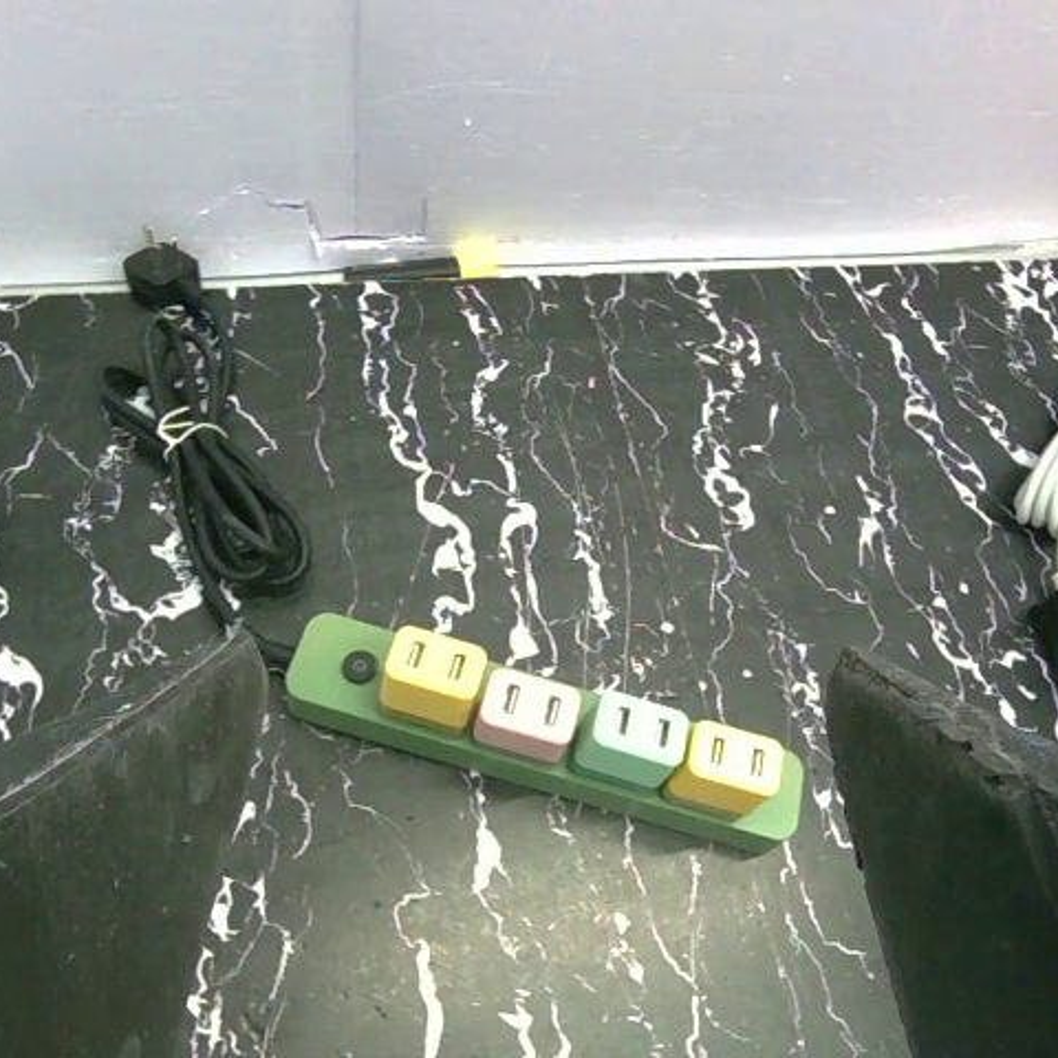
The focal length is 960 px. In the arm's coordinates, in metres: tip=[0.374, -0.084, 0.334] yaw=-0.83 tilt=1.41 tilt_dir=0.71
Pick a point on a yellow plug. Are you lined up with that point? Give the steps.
Yellow plug: at (435, 671)
Going straight down, the gripper lands at: (406, 935)
Error right in the picture ≈ 0.000 m
Error up in the picture ≈ 0.092 m
Picture right, in the arm's axes = (cos(yaw), sin(yaw)) = (cos(-0.83), sin(-0.83)) = (0.675, -0.738)
Picture up, in the arm's axes = (-sin(yaw), cos(yaw)) = (0.738, 0.675)
Move = error right × picture right + error up × picture up = 0.000 × (0.675, -0.738) + 0.092 × (0.738, 0.675) = (0.068, 0.062) m
Goal = tip + move = (0.374, -0.084) + (0.068, 0.062) = (0.442, -0.022) m
Length of the move = √(0.068² + 0.062²) = 0.092 m
Lined up (within 0.02 m)? 0.092 ≥ 0.02, so no
